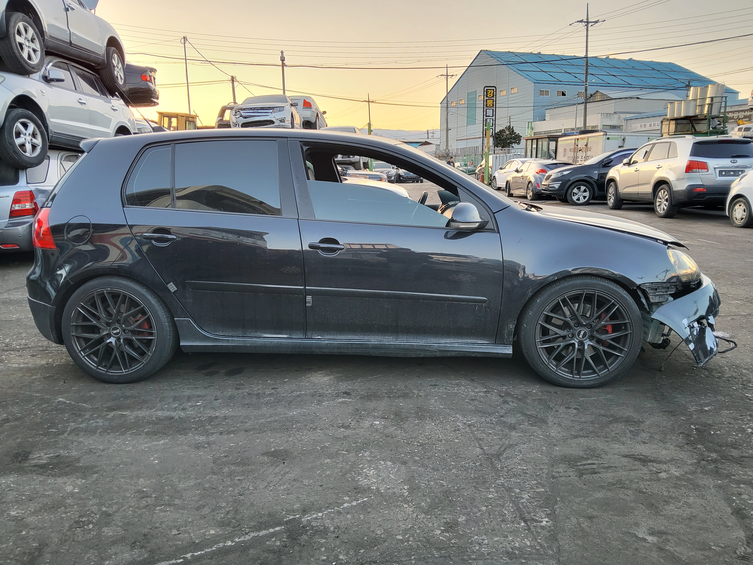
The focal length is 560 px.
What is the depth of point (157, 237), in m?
3.013
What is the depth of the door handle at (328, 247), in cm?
298.1
